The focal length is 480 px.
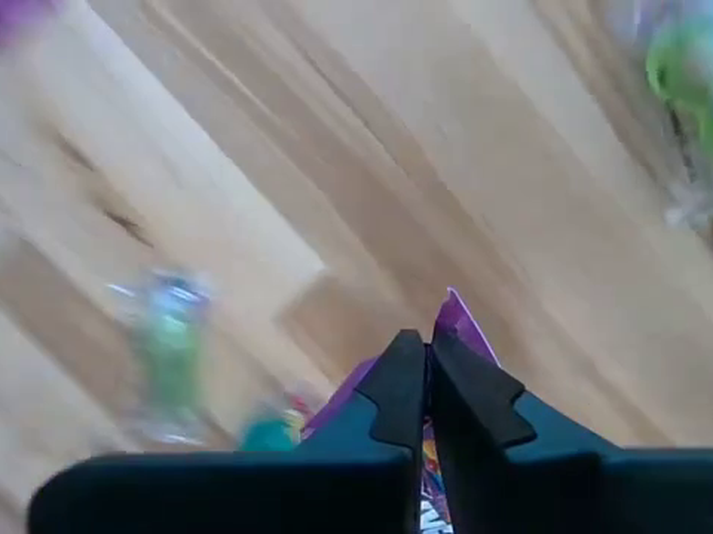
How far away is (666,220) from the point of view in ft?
0.473

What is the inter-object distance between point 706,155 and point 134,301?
0.210m

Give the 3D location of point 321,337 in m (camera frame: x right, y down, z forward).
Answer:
(-0.013, 0.027, 0.186)

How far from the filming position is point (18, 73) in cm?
18.9

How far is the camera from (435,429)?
91 millimetres

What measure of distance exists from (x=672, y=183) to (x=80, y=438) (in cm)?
26.6

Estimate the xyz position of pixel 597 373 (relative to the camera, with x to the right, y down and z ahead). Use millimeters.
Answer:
(83, 37, 162)

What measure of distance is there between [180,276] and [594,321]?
6.07 inches

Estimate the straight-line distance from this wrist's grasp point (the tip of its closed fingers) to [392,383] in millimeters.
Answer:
34

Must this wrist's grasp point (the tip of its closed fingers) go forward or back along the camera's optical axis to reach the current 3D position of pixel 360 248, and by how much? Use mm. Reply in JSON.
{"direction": "forward", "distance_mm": 64}

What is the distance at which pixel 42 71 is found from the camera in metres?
0.187

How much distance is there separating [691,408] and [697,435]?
0.011m

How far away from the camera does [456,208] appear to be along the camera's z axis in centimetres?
16.0

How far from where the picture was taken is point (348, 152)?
0.165 meters

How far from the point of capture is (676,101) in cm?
13.3

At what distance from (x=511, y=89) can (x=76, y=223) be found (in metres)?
0.174

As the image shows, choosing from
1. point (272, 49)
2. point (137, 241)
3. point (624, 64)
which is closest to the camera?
point (624, 64)

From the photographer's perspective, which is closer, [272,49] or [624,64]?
[624,64]

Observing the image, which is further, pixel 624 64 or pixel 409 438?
pixel 624 64

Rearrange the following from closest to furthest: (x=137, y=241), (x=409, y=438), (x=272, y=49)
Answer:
(x=409, y=438), (x=272, y=49), (x=137, y=241)

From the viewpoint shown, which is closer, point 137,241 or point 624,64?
point 624,64

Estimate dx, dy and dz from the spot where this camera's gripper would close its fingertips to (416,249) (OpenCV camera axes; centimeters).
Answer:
(0.5, -2.5, 5.9)

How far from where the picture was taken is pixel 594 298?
15.6cm

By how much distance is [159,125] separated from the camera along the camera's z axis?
0.180m

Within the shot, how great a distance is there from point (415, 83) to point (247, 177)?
0.067 meters

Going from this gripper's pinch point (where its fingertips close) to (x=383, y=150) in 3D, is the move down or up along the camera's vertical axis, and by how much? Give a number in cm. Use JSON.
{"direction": "up", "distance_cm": 5.8}

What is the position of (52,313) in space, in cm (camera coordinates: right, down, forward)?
(-13.2, 2.1, 21.7)
